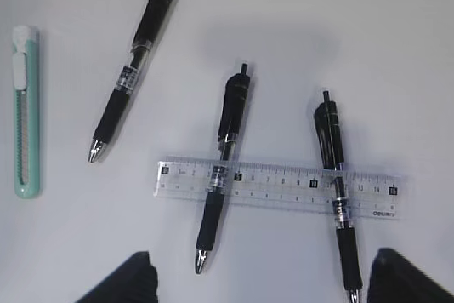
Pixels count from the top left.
Does the TCP fall short of the ruler at (x=280, y=188) after 33 cm along its heading? True or false? False.
From the tips of the fingers, how far is it to the green knife at (x=26, y=109)? ~25.7 cm.
Tell me whether the ruler at (x=280, y=188) is left or right of the end effector. Right.
